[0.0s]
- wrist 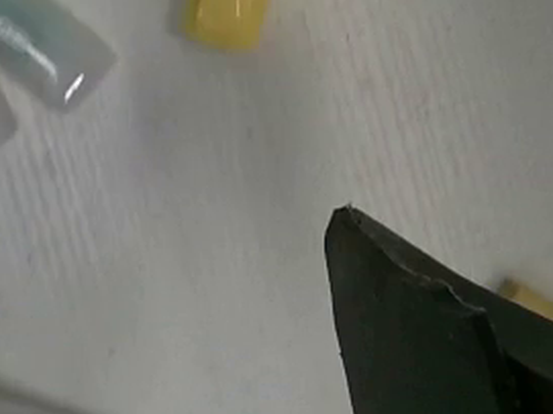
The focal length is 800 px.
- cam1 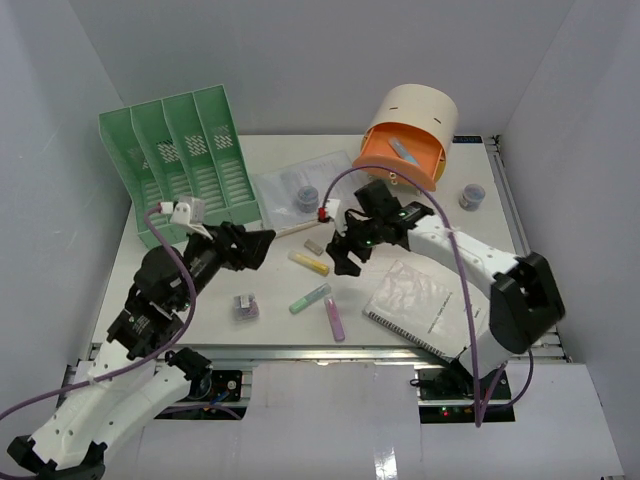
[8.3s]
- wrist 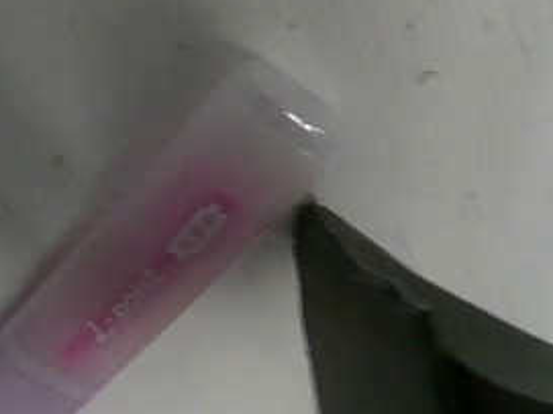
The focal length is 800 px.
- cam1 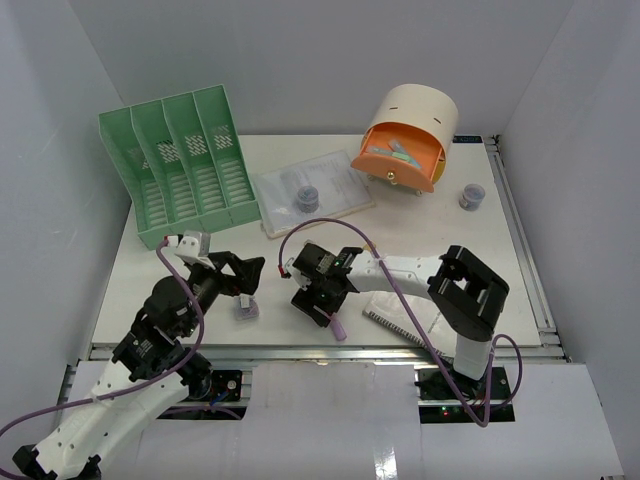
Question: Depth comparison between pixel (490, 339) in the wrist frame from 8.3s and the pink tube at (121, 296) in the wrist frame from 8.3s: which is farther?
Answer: the pink tube at (121, 296) in the wrist frame from 8.3s

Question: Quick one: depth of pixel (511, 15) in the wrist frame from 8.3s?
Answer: roughly 12.5 cm

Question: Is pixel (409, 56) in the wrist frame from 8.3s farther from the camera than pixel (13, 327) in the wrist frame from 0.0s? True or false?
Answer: false

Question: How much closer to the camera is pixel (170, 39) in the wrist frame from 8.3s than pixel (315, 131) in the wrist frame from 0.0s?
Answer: 12.2 cm

